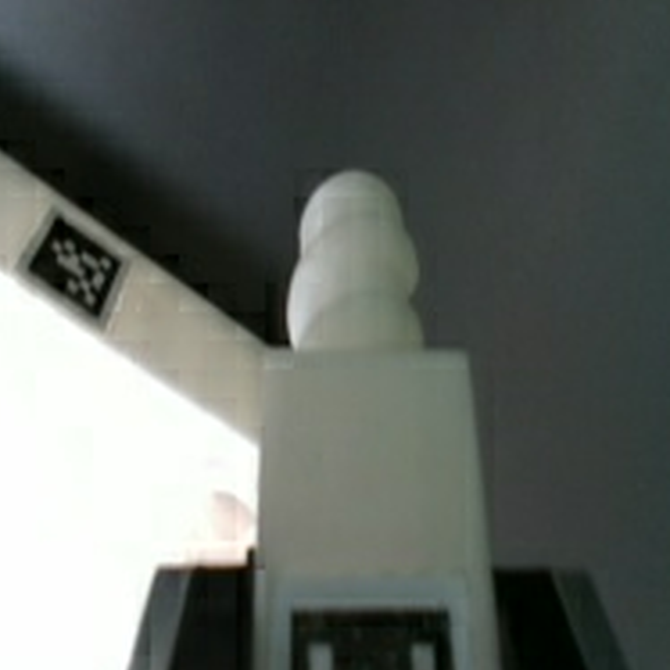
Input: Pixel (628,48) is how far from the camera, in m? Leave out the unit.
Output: 0.161
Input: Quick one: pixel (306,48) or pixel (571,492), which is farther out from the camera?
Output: pixel (571,492)
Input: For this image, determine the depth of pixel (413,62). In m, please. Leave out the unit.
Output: 0.162
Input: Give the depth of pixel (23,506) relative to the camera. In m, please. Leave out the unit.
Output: 0.204
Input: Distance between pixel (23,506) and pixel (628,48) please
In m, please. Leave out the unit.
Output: 0.216
